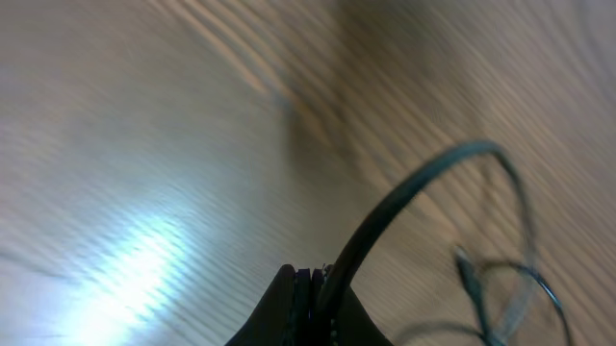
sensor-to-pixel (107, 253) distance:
0.21 metres
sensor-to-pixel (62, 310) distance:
0.21 metres
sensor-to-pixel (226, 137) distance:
0.22 metres
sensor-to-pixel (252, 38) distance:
0.22 metres
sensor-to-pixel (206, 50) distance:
0.21 metres
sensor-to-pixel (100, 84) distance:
0.20 metres
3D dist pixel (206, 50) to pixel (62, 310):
0.20 metres
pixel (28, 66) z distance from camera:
0.19 metres
